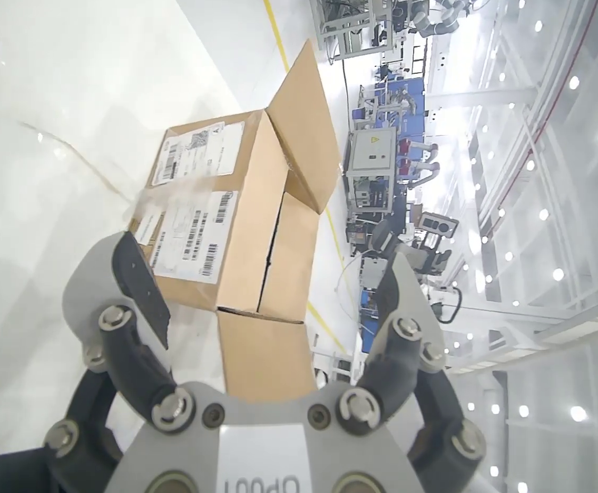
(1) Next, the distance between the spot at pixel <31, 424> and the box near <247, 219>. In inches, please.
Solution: Best guess: 11.8 inches.
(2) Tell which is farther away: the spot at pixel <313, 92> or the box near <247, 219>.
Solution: That would be the spot at pixel <313, 92>.
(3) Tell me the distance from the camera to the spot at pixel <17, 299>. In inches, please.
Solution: Estimated at 7.6 inches.
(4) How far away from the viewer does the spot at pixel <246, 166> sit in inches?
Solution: About 10.5 inches from the camera.
